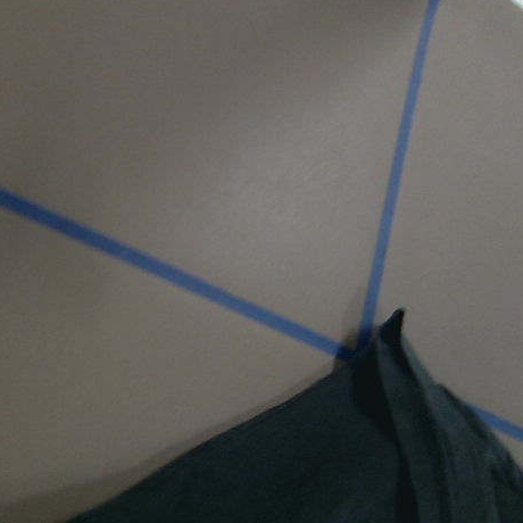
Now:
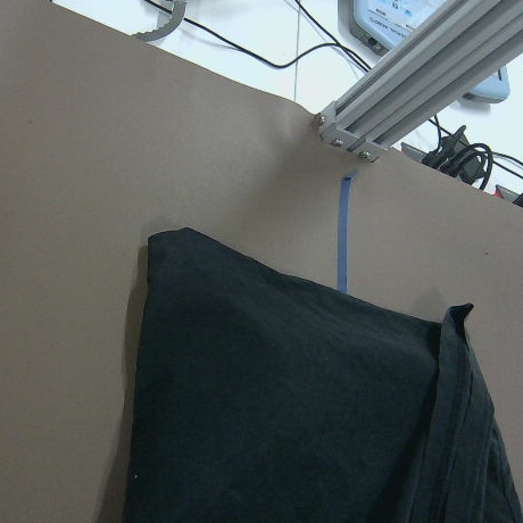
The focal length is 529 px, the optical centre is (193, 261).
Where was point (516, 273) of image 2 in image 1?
out of view
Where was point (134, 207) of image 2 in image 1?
out of view
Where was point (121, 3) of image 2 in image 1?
out of view
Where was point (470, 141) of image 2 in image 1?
out of view
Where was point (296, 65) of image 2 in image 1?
out of view
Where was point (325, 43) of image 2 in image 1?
out of view
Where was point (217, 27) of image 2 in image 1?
out of view
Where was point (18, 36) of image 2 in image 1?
out of view
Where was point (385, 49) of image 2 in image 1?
out of view
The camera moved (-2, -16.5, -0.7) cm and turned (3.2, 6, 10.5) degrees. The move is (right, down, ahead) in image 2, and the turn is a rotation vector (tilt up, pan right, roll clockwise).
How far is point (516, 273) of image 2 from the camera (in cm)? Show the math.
Match in image 1: out of view, so can't triangulate
Estimated depth ≈ 55.8 cm
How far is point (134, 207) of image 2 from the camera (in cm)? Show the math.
Match in image 1: out of view, so can't triangulate
Estimated depth ≈ 39.4 cm
